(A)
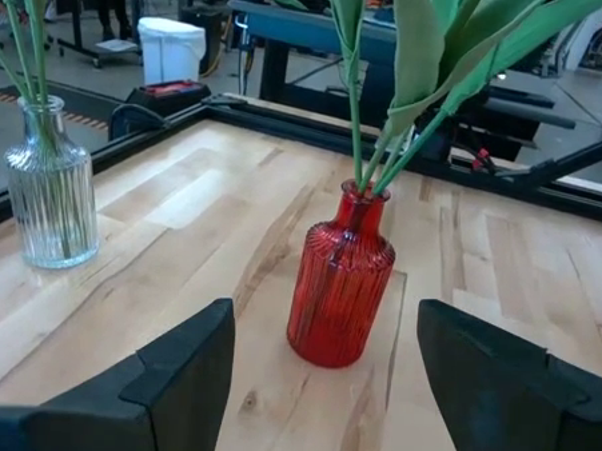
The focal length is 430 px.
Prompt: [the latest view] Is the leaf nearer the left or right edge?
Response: right

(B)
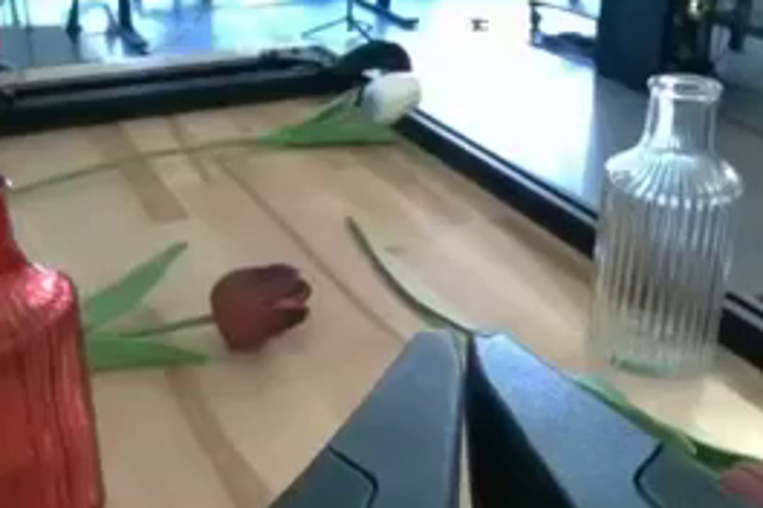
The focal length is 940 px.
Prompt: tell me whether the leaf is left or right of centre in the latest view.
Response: left

